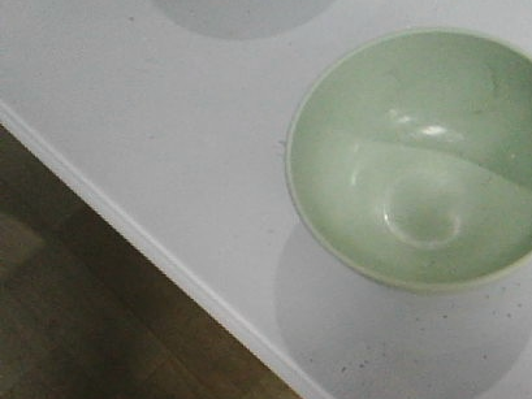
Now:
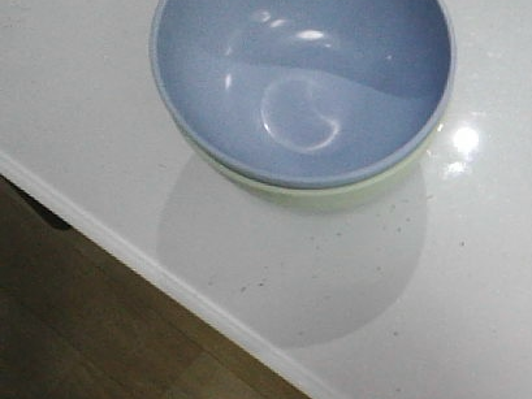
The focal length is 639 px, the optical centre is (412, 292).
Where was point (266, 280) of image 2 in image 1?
[367, 361]
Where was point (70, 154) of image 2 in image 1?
[185, 216]
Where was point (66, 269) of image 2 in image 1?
hidden
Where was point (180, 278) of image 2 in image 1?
[282, 354]
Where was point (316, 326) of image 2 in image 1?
out of view
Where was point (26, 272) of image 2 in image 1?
[125, 268]
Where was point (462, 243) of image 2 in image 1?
out of view
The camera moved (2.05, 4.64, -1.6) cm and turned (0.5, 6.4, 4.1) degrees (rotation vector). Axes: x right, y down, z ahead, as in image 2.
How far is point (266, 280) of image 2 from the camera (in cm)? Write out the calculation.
In image 1: (367, 361)
Lens distortion: small
Corrected for the turn = (367, 361) rotated by (-0.5, -6.4, -4.1) degrees = (300, 373)
Shift in y = 373 - 280 = 93 px
Pixels from centre = 373 - 292 = 81 px
Depth = (focal length × move down - pixels from centre × move ahead) / shift = (639 × 4.64 - 81 × (-1.6)) / 93 = (2964.96 - (-129.6)) / 93 = 3094.56 / 93 = 33.3 cm
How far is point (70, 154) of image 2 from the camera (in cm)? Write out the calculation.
In image 1: (185, 216)
Lens distortion: small
Corrected for the turn = (185, 216) rotated by (-0.5, -6.4, -4.1) degrees = (96, 238)
Shift in y = 238 - 154 = 84 px
Pixels from centre = 238 - 292 = -54 px
Depth = (focal length × move down - pixels from centre × move ahead) / shift = (639 × 4.64 - (-54) × (-1.6)) / 84 = (2964.96 - 86.4) / 84 = 2878.56 / 84 = 34.3 cm
